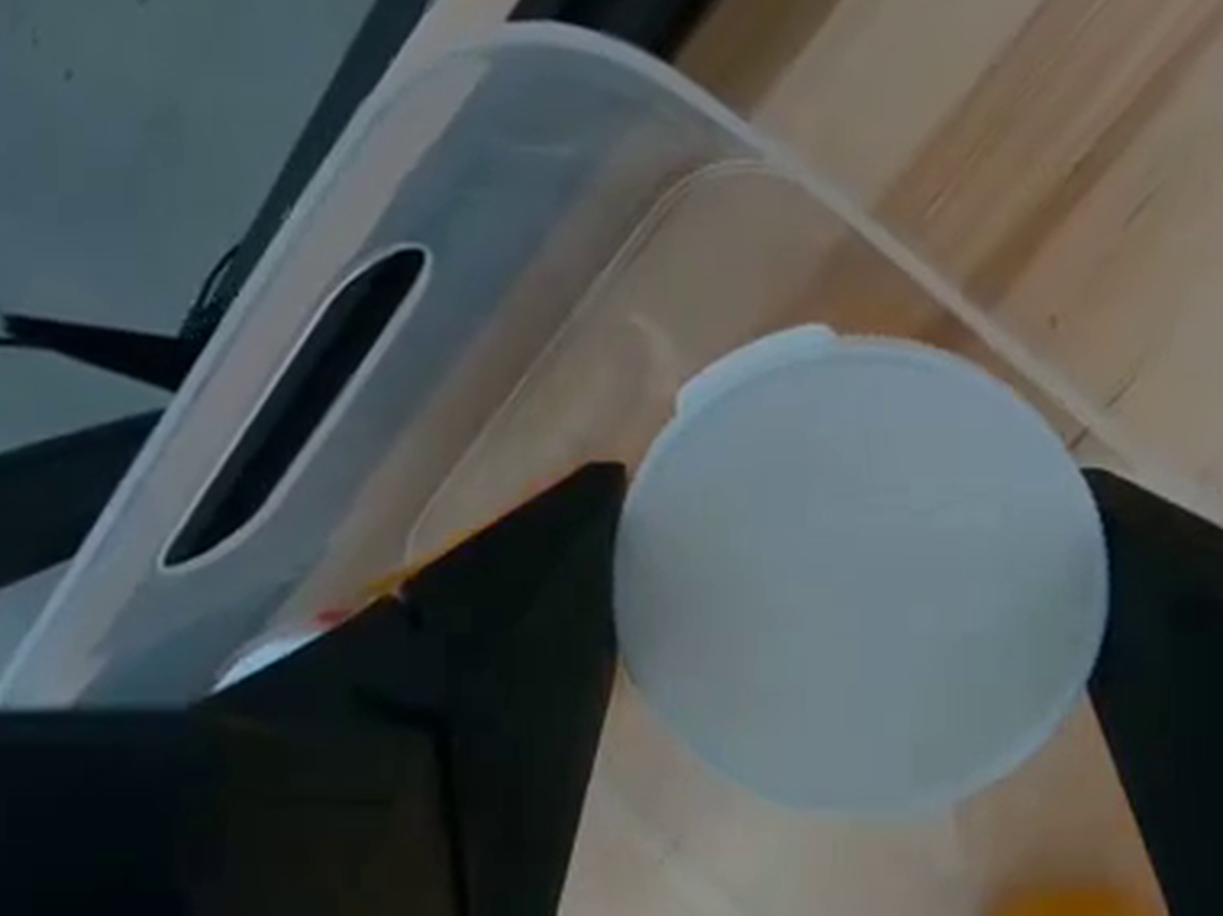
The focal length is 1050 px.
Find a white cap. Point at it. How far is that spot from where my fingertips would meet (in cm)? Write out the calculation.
Where the fingertips would meet: pixel (859, 528), depth ≈ 11.0 cm
White cap: pixel (859, 562), depth ≈ 9.5 cm
Forward = object depth - fingertip depth = 9.5 - 11.0 = -1.5 cm
Right of the fingertips ≈ -0.1 cm
Down from the fingertips ≈ 0.1 cm
Total distance = sqrt(forward^2 + right^2 + down^2) = sqrt((-1.5)^2 + (-0.1)^2 + 0.1^2) = 1.5 cm
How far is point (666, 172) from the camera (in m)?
0.172
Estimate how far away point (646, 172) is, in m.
0.171
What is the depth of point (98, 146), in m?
1.167
